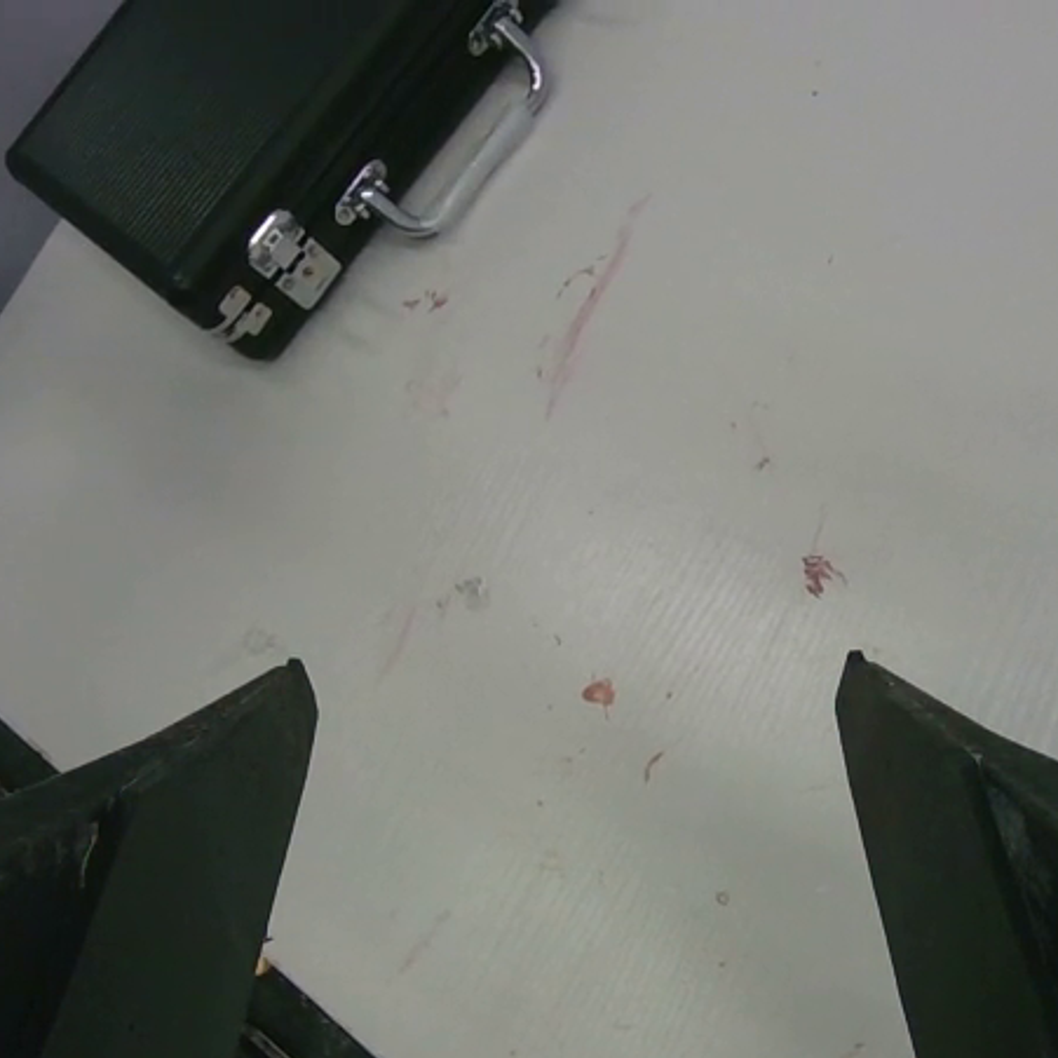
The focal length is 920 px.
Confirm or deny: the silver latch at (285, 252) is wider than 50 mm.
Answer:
no
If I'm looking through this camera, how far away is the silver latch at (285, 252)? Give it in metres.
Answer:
0.421 m
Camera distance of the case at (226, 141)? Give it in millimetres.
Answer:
429 mm
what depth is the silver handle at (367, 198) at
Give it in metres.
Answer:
0.433 m
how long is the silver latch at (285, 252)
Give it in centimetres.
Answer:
4.1 cm
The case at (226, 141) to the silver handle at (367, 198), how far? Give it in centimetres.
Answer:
7.1 cm
